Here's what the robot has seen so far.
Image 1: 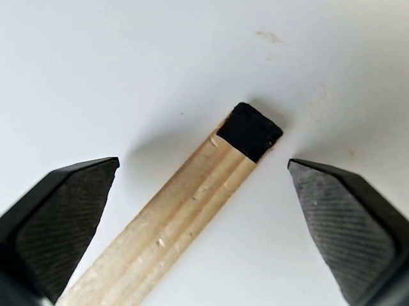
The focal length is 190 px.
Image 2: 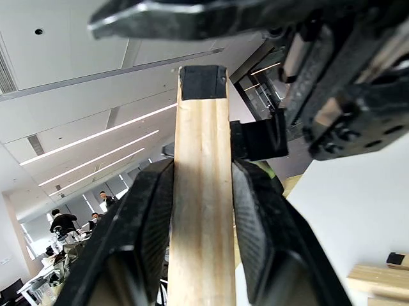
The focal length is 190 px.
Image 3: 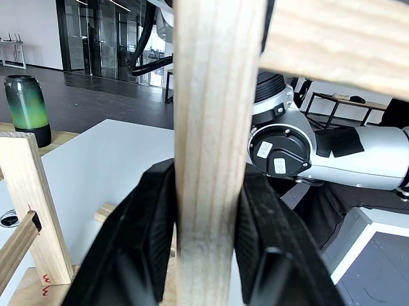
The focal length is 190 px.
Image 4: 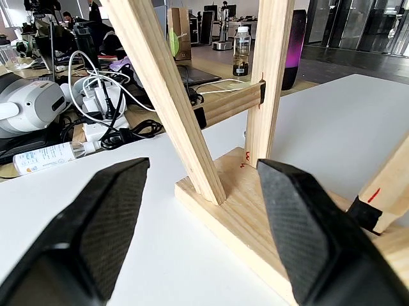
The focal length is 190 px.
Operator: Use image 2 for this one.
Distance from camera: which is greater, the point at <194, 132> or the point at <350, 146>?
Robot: The point at <194, 132>
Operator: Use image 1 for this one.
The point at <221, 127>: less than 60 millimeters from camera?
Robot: Nope
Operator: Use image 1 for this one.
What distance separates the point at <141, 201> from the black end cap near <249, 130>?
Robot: 66 millimeters
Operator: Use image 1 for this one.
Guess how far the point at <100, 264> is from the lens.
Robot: 93 millimeters
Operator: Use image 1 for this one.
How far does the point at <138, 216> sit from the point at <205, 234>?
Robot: 34 millimeters
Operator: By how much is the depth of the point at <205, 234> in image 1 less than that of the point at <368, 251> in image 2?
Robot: 239 millimeters
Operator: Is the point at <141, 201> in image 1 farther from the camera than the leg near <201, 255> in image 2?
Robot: Yep
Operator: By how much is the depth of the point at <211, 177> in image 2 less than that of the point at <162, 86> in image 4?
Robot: 52 millimeters
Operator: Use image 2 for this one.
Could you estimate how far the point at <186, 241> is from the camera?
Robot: 82 millimeters
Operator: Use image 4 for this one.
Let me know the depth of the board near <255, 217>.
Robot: 211 millimeters
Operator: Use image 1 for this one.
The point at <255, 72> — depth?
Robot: 105 millimeters
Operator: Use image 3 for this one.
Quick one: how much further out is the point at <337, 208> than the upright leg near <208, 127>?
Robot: 510 millimeters
